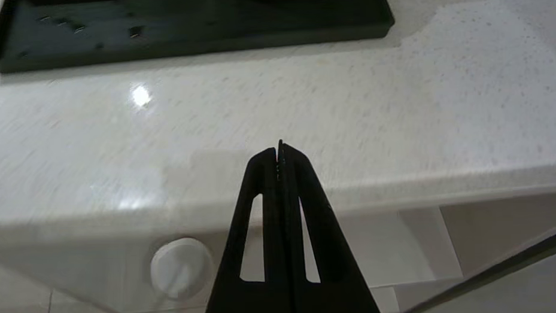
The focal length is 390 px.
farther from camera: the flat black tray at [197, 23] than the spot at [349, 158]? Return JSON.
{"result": true}
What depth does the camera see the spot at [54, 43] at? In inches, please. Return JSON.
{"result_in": 13.1}
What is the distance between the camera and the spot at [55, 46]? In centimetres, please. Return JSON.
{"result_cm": 33.1}
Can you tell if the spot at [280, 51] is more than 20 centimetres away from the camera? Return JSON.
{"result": true}
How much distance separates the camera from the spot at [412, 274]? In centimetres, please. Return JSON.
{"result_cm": 62.6}
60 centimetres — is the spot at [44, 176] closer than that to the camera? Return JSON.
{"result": true}
